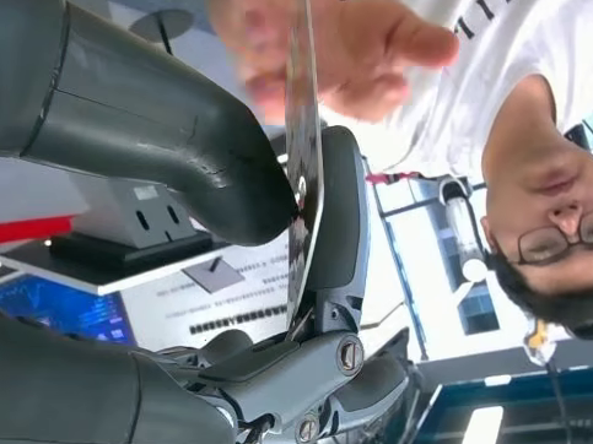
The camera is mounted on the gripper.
depth reading for the spot at pixel (538, 36) ... 70.3cm
farther from viewpoint the spot at pixel (395, 196) vs the spot at pixel (507, 101) ... The spot at pixel (395, 196)
the spot at pixel (84, 282) depth value ... 96.4cm
the spot at pixel (492, 20) camera range ... 70.4cm
3D dist the spot at pixel (486, 103) to the spot at pixel (84, 282) ... 74.2cm
